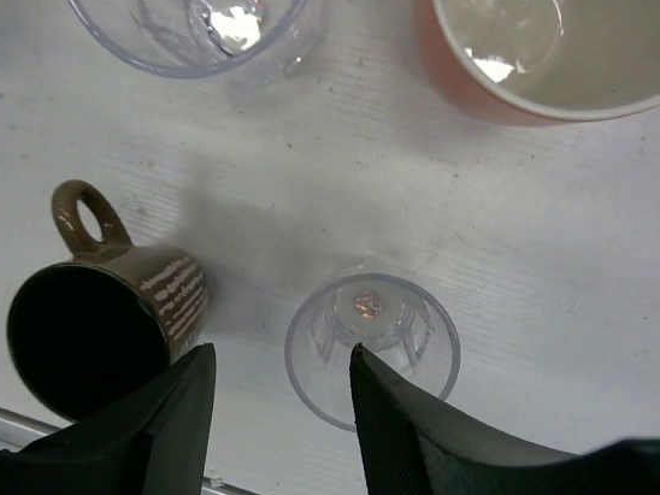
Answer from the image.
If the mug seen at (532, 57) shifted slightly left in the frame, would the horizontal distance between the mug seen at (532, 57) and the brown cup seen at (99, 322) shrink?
yes
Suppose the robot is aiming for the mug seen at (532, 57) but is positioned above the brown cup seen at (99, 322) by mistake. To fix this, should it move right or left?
right
